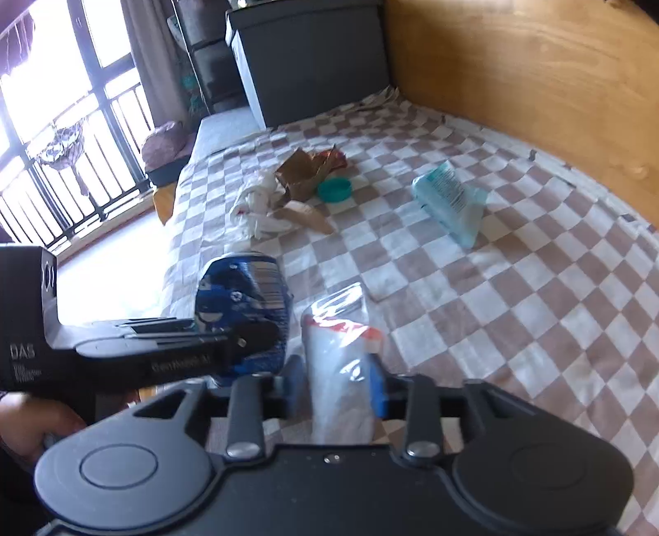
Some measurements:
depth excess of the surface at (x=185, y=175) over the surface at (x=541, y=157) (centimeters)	24.5
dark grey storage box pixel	(x=309, y=57)
